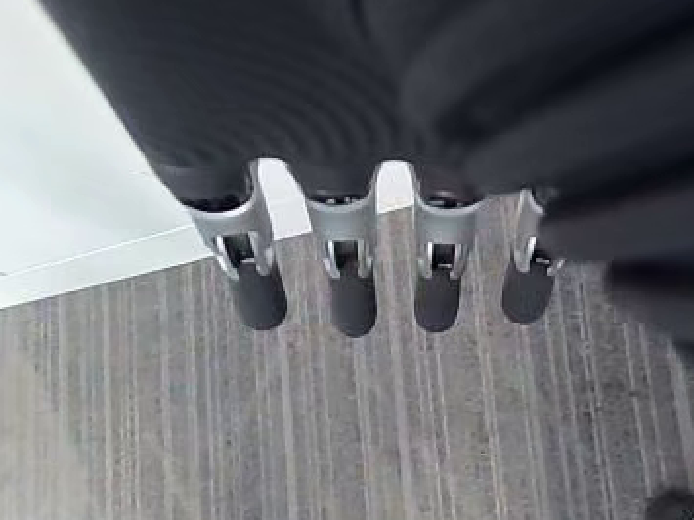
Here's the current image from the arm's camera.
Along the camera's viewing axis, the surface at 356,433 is 27 inches out.
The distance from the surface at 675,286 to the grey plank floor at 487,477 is 23 inches.
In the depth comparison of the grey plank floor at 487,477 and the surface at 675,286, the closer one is the surface at 675,286.
